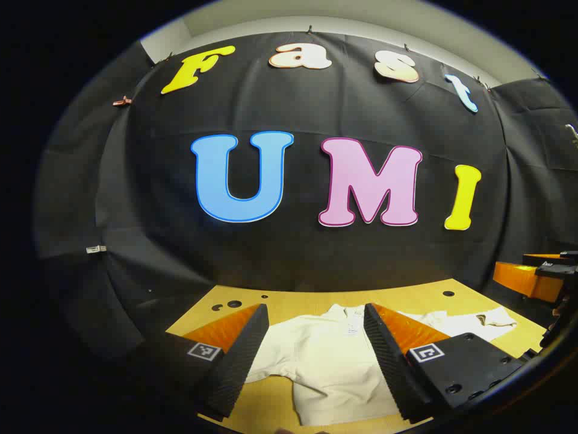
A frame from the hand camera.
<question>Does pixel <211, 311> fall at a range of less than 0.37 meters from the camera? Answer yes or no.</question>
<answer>no</answer>
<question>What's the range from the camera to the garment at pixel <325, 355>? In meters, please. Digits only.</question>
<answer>0.335</answer>
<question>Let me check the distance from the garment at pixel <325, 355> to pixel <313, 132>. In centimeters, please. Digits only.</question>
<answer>69.9</answer>
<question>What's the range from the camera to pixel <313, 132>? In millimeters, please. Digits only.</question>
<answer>543</answer>
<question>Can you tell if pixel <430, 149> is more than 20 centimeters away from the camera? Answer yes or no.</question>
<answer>yes</answer>
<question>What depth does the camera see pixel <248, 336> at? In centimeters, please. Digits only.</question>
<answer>9.7</answer>
